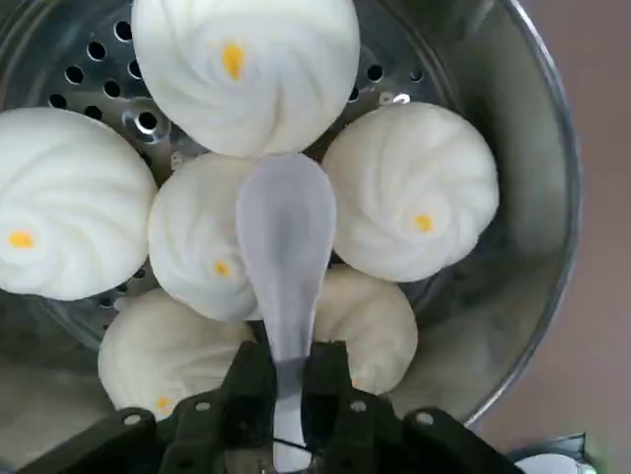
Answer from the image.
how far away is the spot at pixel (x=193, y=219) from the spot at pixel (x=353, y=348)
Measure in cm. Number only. 9.3
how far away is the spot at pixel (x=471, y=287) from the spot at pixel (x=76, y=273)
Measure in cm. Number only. 18.1
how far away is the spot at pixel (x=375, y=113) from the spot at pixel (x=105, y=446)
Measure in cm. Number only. 14.3
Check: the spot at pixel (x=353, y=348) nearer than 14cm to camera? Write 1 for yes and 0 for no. 0
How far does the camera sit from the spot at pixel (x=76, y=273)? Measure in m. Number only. 0.151
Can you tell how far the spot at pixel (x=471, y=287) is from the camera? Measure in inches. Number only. 7.7
